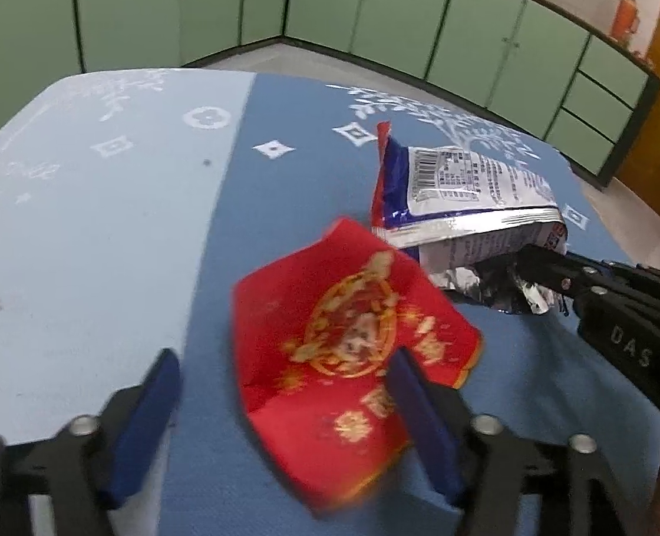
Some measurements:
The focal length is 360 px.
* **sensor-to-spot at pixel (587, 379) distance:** 15 cm.
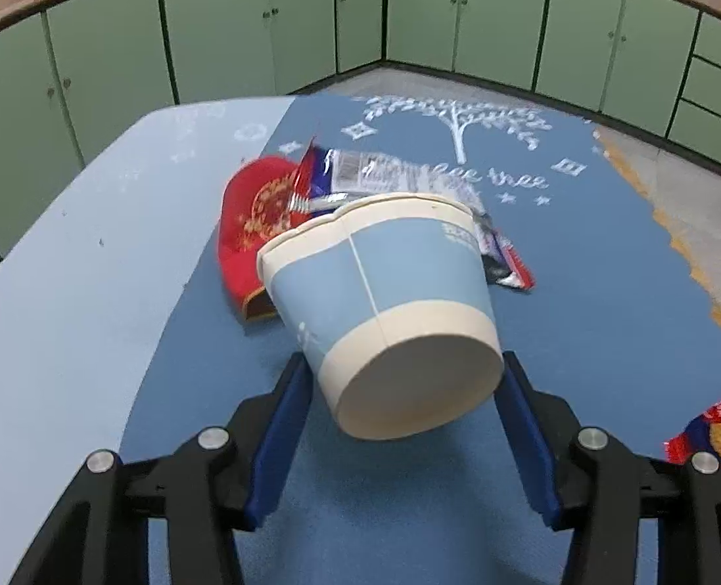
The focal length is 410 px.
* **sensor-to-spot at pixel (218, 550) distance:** 5 cm.
